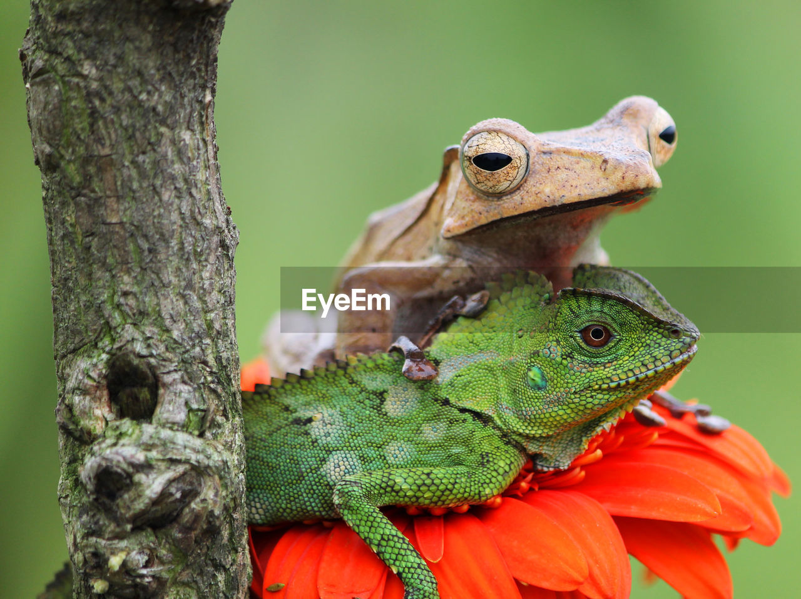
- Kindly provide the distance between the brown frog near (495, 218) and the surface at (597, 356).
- 2.4cm
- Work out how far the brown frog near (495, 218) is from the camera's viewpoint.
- 13.7cm
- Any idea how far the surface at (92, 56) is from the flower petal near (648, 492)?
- 9.0cm
